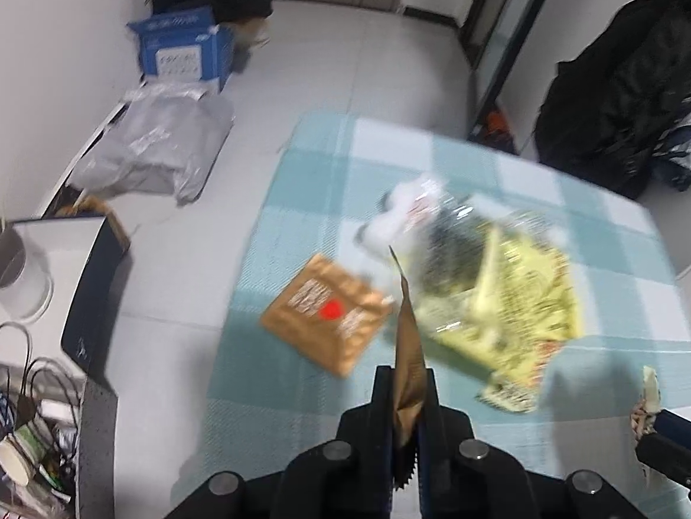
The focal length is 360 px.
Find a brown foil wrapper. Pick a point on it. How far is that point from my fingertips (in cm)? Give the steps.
Where the fingertips would meet: at (399, 385), depth ≈ 13.1 cm
Brown foil wrapper: at (328, 312), depth ≈ 21.3 cm
Forward = object depth - fingertip depth = 21.3 - 13.1 = 8.2 cm
Right of the fingertips ≈ -4.2 cm
Down from the fingertips ≈ -2.2 cm
Total distance = sqrt(forward^2 + right^2 + down^2) = sqrt(8.2^2 + (-4.2)^2 + (-2.2)^2) = 9.5 cm
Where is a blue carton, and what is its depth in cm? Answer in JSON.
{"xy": [183, 46], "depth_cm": 75.5}
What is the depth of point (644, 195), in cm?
53.3
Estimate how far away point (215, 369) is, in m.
0.18
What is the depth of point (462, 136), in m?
1.11
